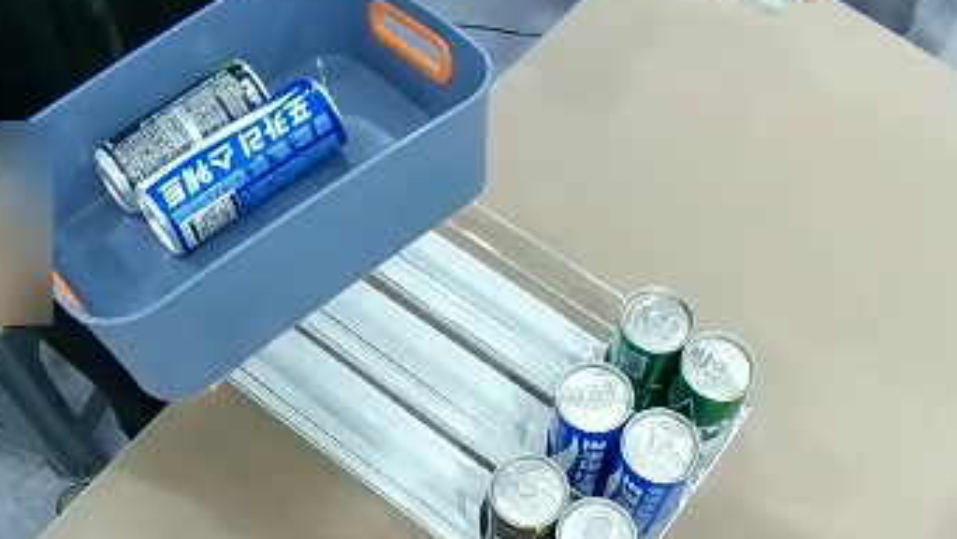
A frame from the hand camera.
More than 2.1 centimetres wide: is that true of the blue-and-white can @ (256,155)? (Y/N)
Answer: Y
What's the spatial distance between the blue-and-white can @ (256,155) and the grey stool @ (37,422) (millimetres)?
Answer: 1140
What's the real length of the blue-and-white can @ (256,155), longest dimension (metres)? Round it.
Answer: 0.13
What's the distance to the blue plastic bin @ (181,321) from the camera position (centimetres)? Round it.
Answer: 53
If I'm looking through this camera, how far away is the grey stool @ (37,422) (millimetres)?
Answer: 1628
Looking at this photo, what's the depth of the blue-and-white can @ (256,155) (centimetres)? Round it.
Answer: 60
